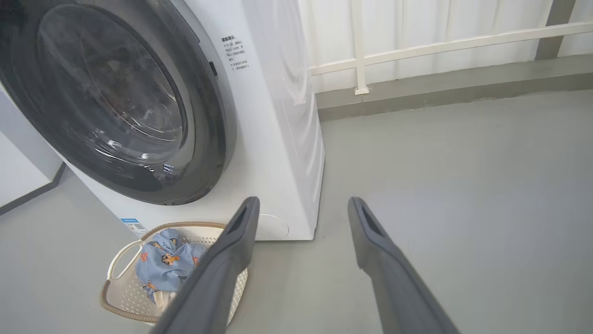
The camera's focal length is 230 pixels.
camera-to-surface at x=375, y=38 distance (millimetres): 1010
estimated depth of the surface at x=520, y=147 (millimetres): 675
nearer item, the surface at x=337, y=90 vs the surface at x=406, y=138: surface at x=406, y=138
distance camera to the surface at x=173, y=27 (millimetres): 277
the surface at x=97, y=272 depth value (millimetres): 664
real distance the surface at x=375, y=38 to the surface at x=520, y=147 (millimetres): 699
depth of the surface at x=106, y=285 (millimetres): 460
